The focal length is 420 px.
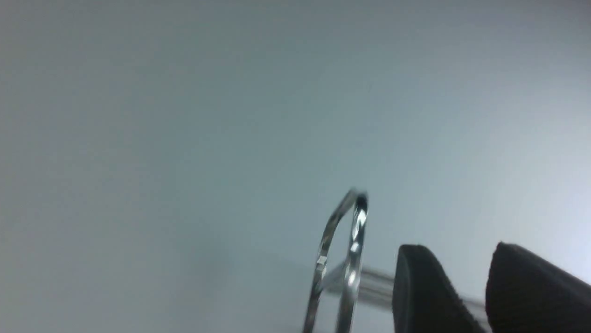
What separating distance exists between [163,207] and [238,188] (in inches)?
2.74

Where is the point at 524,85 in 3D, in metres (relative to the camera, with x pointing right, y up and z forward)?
(0.243, 0.086, 0.450)

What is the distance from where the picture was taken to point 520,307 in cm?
9.9

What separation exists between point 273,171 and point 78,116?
0.648 ft

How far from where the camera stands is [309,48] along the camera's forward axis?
45.3 centimetres

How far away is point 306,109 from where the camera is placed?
42.5cm

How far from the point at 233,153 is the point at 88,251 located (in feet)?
0.496

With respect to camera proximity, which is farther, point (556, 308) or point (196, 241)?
point (196, 241)

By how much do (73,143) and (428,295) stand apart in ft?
1.299

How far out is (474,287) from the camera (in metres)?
0.372

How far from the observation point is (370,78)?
17.42 inches

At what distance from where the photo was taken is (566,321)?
0.085m

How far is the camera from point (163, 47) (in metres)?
0.447

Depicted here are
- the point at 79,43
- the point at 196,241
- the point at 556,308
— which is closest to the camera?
the point at 556,308

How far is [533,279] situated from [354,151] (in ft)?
1.037

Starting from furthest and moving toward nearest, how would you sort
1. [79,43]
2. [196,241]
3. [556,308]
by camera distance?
[79,43] → [196,241] → [556,308]

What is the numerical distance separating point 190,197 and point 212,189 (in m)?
0.021

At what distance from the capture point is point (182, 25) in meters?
0.458

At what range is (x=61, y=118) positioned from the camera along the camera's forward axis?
1.351 feet

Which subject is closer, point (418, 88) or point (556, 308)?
point (556, 308)

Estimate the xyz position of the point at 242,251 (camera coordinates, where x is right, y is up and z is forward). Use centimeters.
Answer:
(-4.7, -7.5, 37.1)

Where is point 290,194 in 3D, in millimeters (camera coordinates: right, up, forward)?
(-5, -26, 392)

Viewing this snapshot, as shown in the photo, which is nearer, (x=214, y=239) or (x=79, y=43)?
(x=214, y=239)
